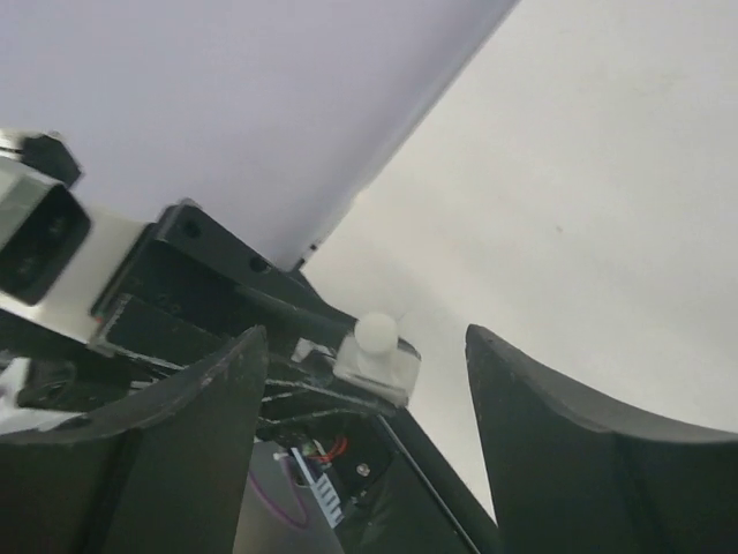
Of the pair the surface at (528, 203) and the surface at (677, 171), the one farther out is the surface at (528, 203).
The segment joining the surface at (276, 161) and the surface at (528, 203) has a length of 37 cm.
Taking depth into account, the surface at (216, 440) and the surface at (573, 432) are 7 cm apart.
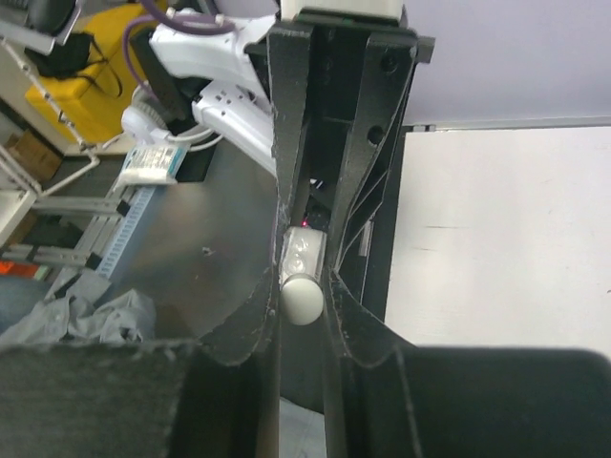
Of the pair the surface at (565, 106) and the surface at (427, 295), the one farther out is the surface at (565, 106).
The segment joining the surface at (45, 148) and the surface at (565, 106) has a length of 260 cm.
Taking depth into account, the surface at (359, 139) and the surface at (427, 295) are 39 cm apart.
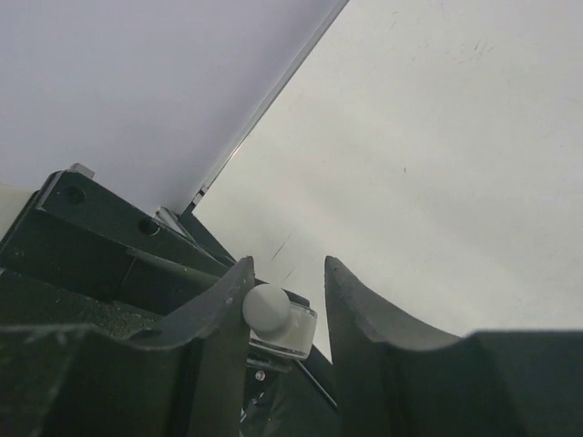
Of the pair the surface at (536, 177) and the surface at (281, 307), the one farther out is the surface at (536, 177).
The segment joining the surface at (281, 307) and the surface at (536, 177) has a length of 41 cm.
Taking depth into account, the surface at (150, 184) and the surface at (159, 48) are 24 cm apart.
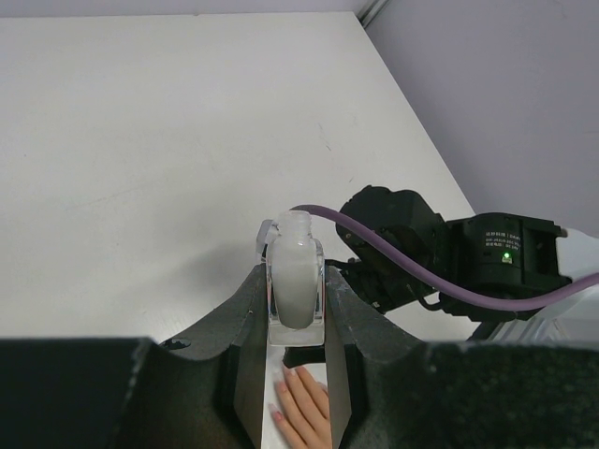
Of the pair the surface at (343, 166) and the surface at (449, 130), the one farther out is the surface at (449, 130).
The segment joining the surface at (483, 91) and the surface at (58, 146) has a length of 74 cm.
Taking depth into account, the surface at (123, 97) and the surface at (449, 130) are 66 cm apart.
